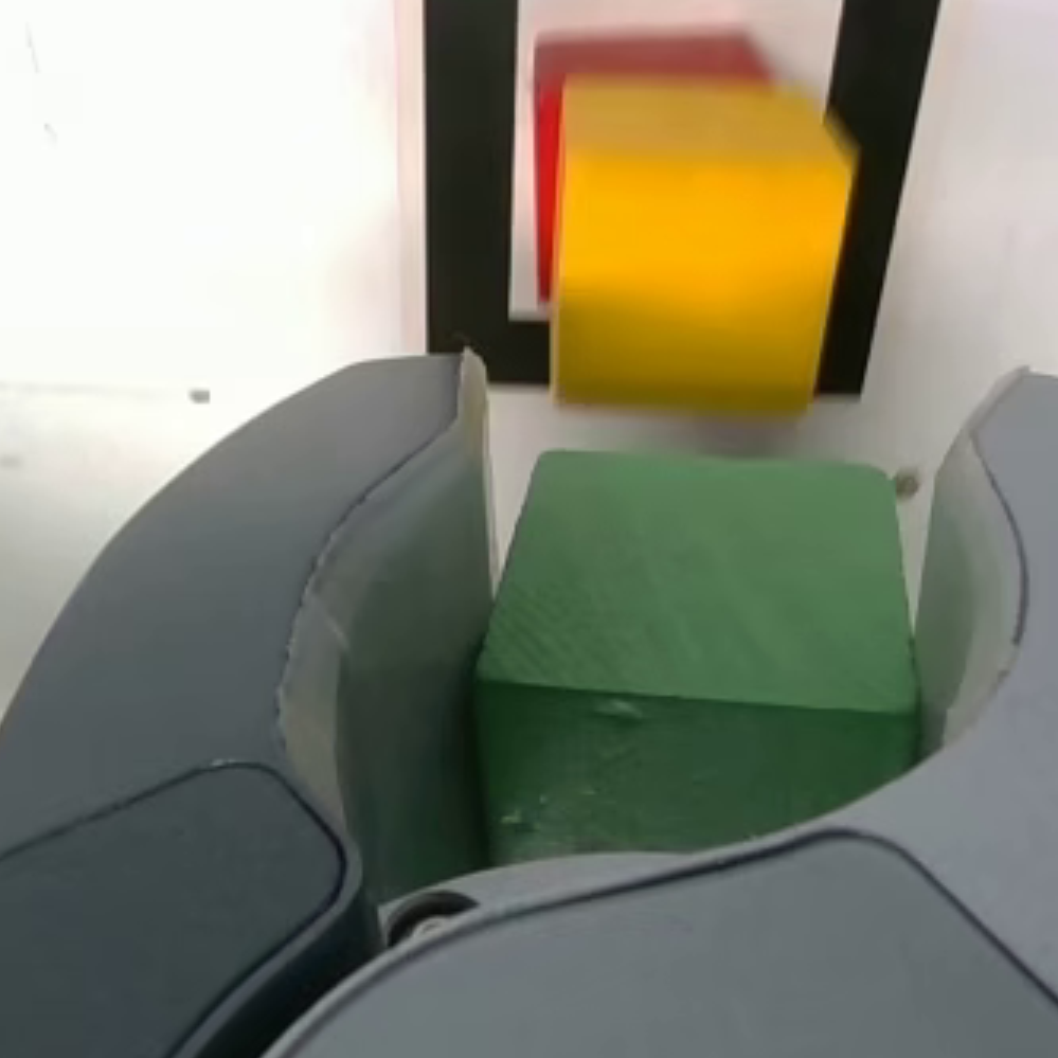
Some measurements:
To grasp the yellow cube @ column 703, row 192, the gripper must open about 4.0 cm.
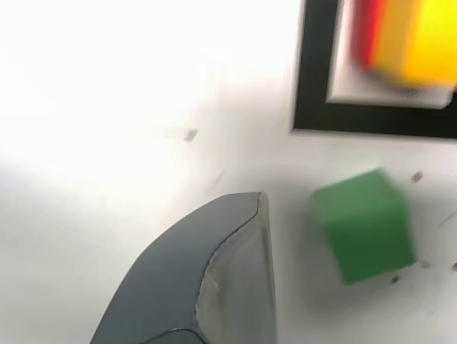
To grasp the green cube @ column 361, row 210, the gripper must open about 4.0 cm.
